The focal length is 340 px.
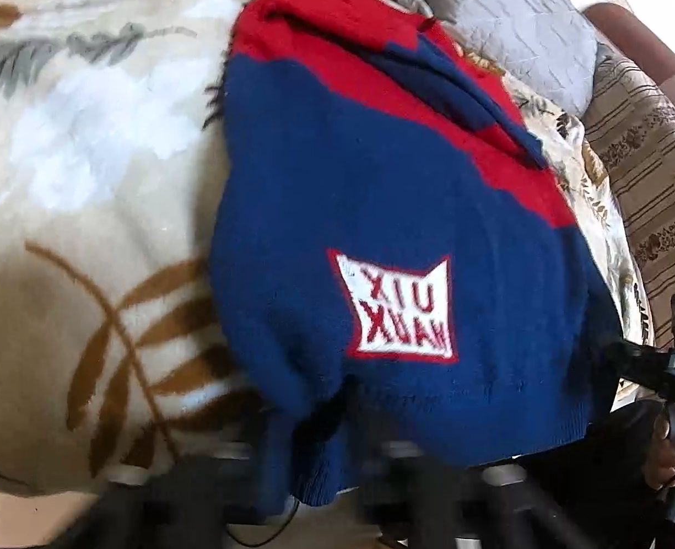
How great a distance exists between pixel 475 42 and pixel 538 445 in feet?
1.965

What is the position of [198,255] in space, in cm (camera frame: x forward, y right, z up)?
(11.3, -4.9, 0.7)

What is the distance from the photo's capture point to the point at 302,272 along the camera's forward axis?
120 millimetres

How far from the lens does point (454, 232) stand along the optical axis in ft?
0.606

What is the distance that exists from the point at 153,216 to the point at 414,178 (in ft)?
0.457

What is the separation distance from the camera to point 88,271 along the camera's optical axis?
92 millimetres

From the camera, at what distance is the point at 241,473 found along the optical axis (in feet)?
0.232

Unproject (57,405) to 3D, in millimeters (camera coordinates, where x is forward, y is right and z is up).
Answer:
(78, -93, -43)

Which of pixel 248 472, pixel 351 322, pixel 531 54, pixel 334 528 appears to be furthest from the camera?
pixel 531 54

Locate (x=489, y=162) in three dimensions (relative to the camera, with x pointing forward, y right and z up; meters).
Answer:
(0.272, 0.137, 0.101)

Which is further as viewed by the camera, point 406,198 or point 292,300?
point 406,198

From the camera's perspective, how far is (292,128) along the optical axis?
0.152 metres

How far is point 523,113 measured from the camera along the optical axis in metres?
0.495

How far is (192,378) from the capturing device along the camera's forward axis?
10.2 cm

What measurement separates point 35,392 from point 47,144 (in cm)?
10.1

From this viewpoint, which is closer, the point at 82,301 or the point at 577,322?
the point at 82,301

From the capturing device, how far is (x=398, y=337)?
0.137 m

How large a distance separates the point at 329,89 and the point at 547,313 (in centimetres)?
21.7

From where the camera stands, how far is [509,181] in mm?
276

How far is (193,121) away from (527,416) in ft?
0.811

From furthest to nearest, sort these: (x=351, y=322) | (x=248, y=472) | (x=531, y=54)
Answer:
(x=531, y=54)
(x=351, y=322)
(x=248, y=472)

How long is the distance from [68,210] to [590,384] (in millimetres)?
351

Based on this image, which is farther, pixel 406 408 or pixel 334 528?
pixel 334 528
